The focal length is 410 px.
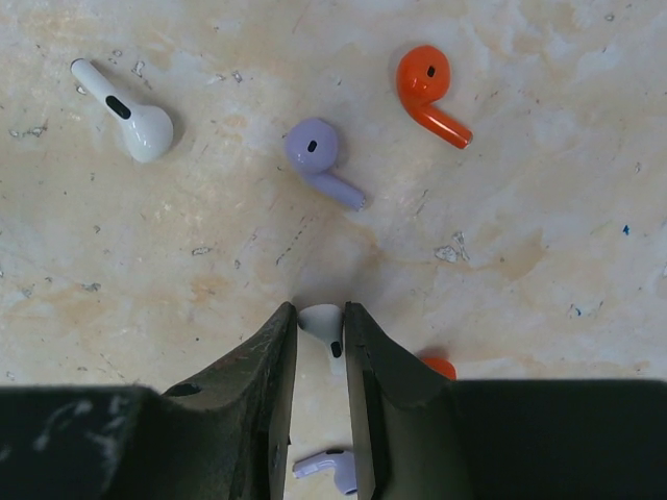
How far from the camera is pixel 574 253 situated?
0.477 feet

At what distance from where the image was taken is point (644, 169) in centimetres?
13.4

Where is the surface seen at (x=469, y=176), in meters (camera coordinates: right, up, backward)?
(0.045, 0.025, -0.133)

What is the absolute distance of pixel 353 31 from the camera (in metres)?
0.116

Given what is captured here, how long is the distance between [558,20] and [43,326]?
20.0 cm

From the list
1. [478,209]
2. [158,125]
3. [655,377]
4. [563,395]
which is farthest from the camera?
[655,377]

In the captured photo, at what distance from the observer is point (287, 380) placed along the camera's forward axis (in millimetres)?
109

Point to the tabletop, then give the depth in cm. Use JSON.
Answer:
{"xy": [542, 240], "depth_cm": 14.3}

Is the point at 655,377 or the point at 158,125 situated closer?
the point at 158,125

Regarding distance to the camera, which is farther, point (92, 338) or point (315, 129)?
point (92, 338)

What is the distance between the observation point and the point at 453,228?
14.0cm

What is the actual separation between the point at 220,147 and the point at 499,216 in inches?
3.73

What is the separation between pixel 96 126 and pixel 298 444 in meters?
0.145

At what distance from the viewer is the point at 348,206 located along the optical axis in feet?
0.446

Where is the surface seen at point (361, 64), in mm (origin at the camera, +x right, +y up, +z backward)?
(8, 55, -119)

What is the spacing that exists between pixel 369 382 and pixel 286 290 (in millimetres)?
73

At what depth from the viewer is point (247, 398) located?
6.7 centimetres

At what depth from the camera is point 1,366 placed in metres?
0.156
